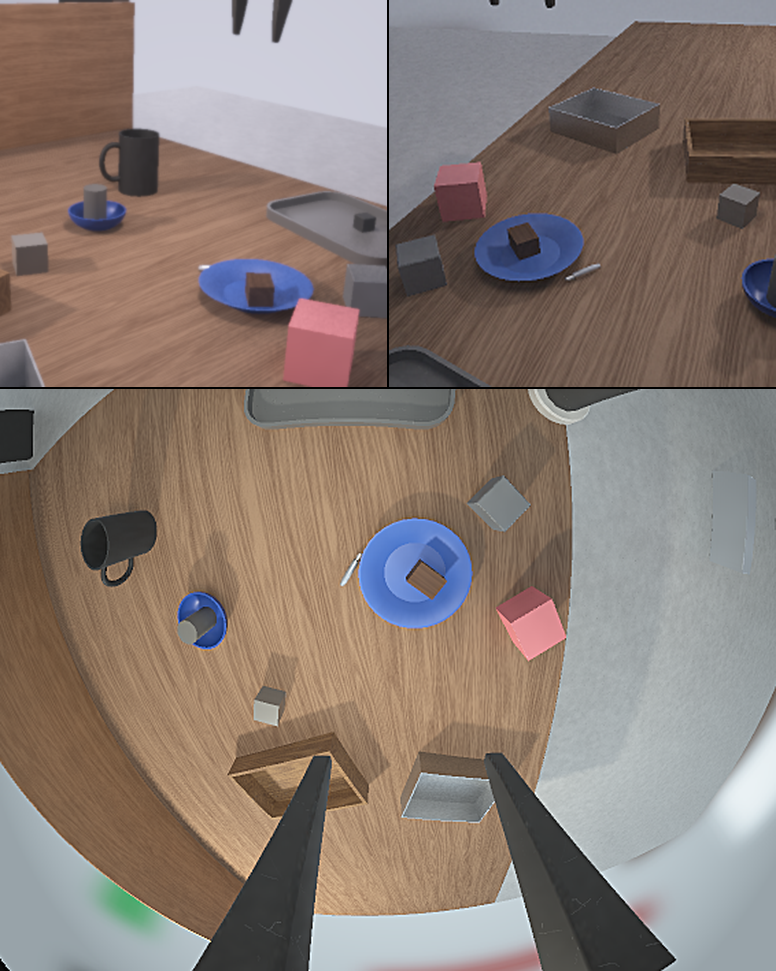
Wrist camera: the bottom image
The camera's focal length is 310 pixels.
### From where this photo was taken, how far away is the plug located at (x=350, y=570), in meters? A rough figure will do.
About 0.37 meters.

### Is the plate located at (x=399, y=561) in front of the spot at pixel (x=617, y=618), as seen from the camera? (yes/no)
Yes.

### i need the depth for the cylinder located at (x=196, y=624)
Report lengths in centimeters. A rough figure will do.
About 36 centimeters.

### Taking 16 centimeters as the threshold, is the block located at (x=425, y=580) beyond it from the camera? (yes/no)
Yes.

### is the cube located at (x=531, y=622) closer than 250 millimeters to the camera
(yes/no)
No.

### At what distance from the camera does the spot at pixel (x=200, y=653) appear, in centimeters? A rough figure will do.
About 45 centimeters.

